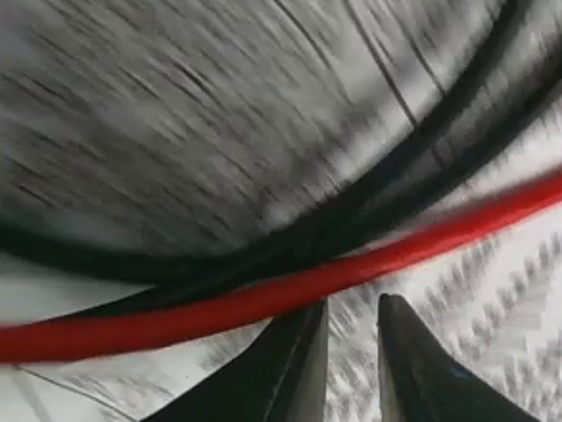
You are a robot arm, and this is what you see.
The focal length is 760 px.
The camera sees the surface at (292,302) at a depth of 5.4 inches.
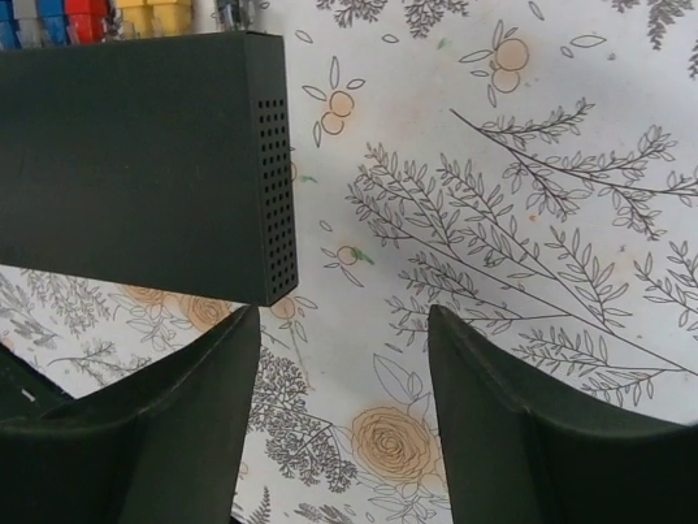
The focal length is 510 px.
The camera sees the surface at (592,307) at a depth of 6.9 inches.
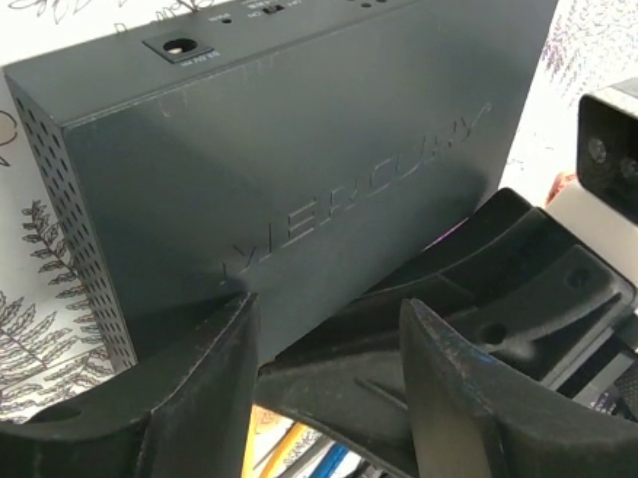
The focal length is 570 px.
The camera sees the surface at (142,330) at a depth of 5.0 inches.
